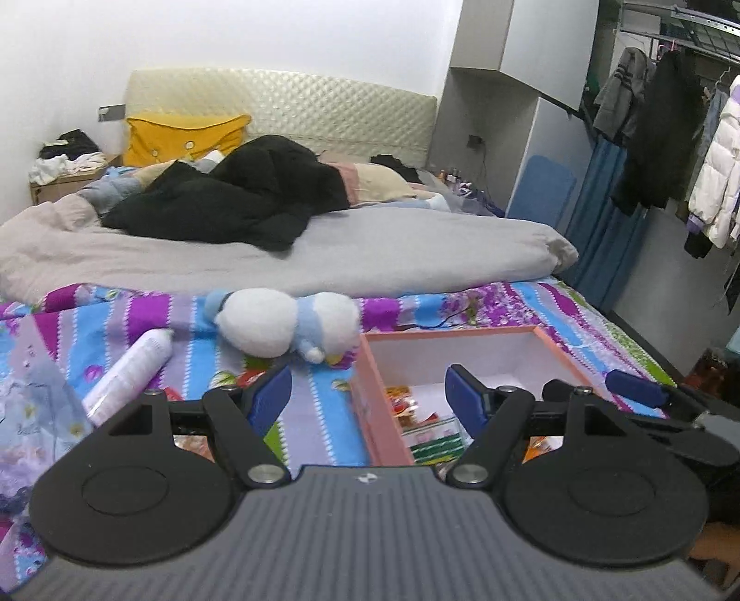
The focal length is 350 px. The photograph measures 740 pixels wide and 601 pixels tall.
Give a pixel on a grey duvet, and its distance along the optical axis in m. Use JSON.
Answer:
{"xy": [324, 250], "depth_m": 0.822}

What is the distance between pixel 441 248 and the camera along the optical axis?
2.988ft

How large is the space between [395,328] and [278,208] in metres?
0.455

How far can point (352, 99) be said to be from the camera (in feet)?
5.716

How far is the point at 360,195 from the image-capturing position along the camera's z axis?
1.236 m

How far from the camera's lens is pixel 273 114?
164.0 centimetres

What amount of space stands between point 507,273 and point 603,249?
5.626 ft

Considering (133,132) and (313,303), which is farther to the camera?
(133,132)

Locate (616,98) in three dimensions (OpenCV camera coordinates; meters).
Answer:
(1.170, -0.906, 1.142)

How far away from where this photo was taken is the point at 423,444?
15.81 inches

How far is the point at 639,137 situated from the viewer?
1.029m

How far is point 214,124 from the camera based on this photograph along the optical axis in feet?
4.806

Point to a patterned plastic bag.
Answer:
(33, 398)

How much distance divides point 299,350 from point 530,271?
0.785m

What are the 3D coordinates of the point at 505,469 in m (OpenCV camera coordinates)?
(0.029, 0.038, 0.063)

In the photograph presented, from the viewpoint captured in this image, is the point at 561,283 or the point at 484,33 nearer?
the point at 561,283

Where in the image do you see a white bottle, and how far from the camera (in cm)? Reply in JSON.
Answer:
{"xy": [130, 375], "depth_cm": 39.6}

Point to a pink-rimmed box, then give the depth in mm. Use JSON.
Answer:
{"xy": [463, 333], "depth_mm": 533}

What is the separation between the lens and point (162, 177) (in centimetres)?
80.7

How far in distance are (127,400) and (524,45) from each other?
214.3cm

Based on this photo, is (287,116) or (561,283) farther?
(287,116)
